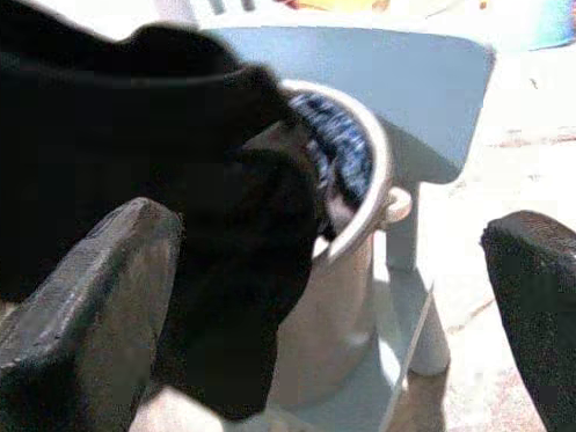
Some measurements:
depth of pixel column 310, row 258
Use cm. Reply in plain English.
The camera sees pixel column 310, row 258 at a depth of 33.4 centimeters.
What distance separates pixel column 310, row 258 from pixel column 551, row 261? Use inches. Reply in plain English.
The estimated distance from pixel column 551, row 261 to pixel column 310, row 258 is 10.3 inches.
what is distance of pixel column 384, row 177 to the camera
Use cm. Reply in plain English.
The distance between the lens and pixel column 384, row 177 is 40.9 centimeters.
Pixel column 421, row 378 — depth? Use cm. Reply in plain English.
From the lens, pixel column 421, row 378 is about 86.8 centimeters away.
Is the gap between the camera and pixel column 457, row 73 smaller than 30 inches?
yes
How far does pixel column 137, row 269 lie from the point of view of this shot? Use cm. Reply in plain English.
From where the picture was taken, pixel column 137, row 269 is about 7.8 centimeters away.
